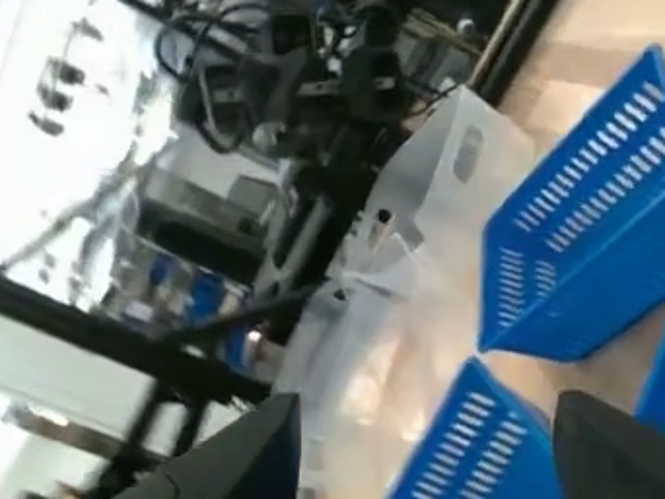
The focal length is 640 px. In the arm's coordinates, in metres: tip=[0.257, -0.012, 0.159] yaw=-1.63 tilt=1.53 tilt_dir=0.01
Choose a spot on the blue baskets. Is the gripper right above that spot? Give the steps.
Blue baskets: pixel (595, 212)
Spot straight below the gripper: right of the picture
Gap right in the picture ≈ 0.020 m, ignoring height (the point only appears left of the landing spot because of the viewpoint)
Gap up in the picture ≈ 0.294 m
Picture right, in the arm's axes = (cos(yaw), sin(yaw)) = (cos(-1.63), sin(-1.63)) = (-0.059, -0.998)
Picture up, in the arm's axes = (-sin(yaw), cos(yaw)) = (0.998, -0.059)
Move = gap right × picture right + gap up × picture up = 0.020 × (-0.059, -0.998) + 0.294 × (0.998, -0.059) = (0.292, -0.037) m
Goal = tip + move = (0.257, -0.012) + (0.292, -0.037) = (0.549, -0.049) m
Length of the move = √(0.292² + (-0.037)²) = 0.294 m
Lined up (within 0.02 m)? 0.294 ≥ 0.02, so no
